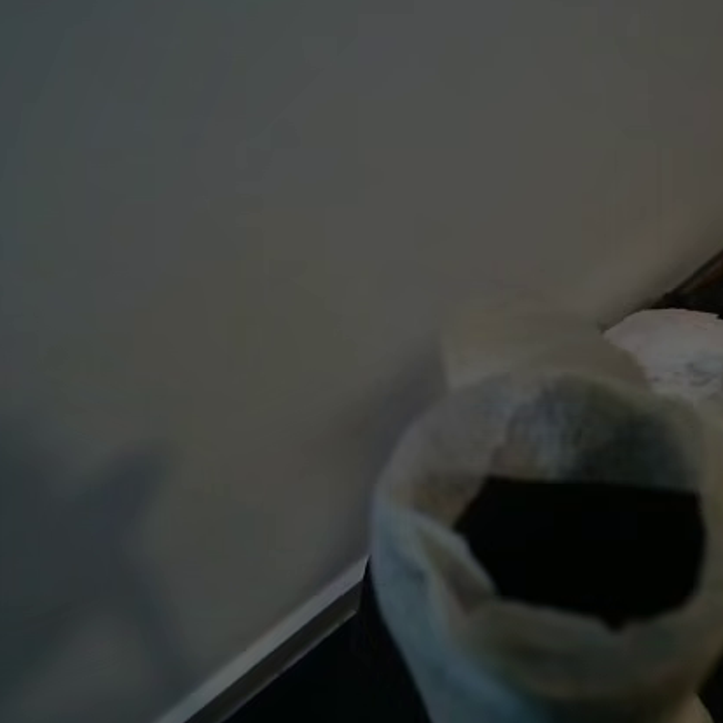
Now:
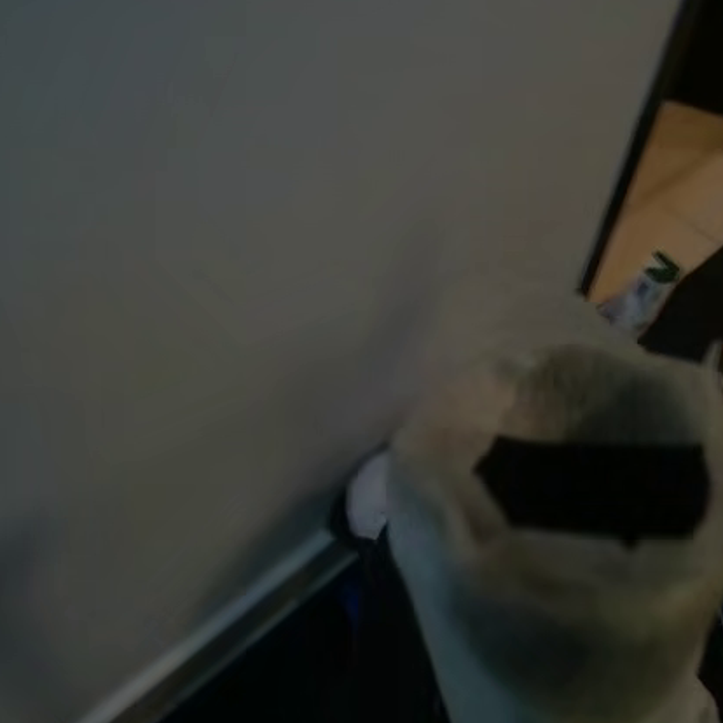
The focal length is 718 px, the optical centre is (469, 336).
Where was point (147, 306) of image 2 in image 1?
[547, 131]
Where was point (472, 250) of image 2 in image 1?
out of view
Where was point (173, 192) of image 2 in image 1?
out of view
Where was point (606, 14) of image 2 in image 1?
out of view
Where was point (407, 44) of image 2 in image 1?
out of view
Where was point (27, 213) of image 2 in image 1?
[507, 10]
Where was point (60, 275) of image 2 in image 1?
[505, 86]
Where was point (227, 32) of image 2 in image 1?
out of view
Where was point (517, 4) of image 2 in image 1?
out of view
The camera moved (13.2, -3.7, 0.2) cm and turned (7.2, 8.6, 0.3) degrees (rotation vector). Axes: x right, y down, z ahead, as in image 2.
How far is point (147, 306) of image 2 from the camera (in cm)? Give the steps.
In image 1: (547, 131)
Lens distortion: small
Corrected for the turn = (547, 131) rotated by (-7.2, -8.6, -0.3) degrees = (437, 226)
Disparity in x = 437 - 147 = 290 px
Pixels from centre = 437 - 469 = -32 px
Depth = (focal length × move right - pixels from centre × move ahead) / disparity = (718 × 13.2 - (-32) × 0.2) / 290 = (9477.6 - (-6.4)) / 290 = 9484 / 290 = 32.7 cm
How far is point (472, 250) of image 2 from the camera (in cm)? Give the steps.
In image 1: out of view, so can't triangulate
Depth by eye ≈ 53.2 cm
